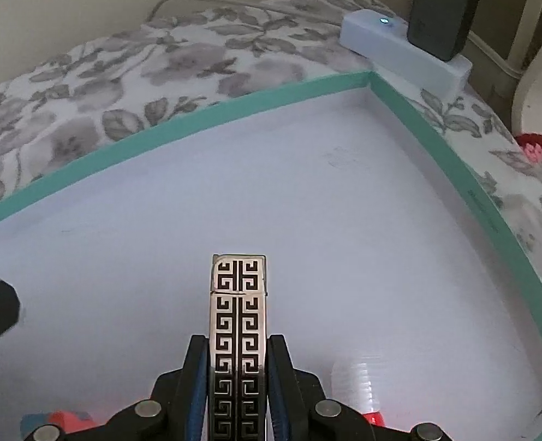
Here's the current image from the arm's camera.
> Who's closer to the camera, the spot at (322, 143) or the patterned lighter located at (238, 336)?
1) the patterned lighter located at (238, 336) 2) the spot at (322, 143)
1) the patterned lighter located at (238, 336)
> Give the depth of the spot at (303, 218) relative to the camera.
1) 79 cm 2) 8 cm 3) 18 cm 4) 37 cm
3) 18 cm
> Find the real distance, not the image one, between the spot at (303, 218) and the patterned lighter located at (238, 336).
1) 17 cm 2) 8 cm
2) 8 cm
> What depth does the camera see the spot at (457, 281) at?
1) 15 cm 2) 10 cm
1) 15 cm
> Pick the farther one: the spot at (400, 172) or the spot at (72, 345).
1) the spot at (72, 345) 2) the spot at (400, 172)
2) the spot at (400, 172)
> what depth is the spot at (382, 235) at
1) 24 cm 2) 17 cm 3) 12 cm 4) 34 cm
2) 17 cm
> So is the spot at (9, 213) further from the camera than 30 cm, would you say?
1) Yes 2) No
2) No
> How distant is the spot at (400, 172) from the spot at (457, 281)?
1) 7 cm 2) 4 cm
1) 7 cm
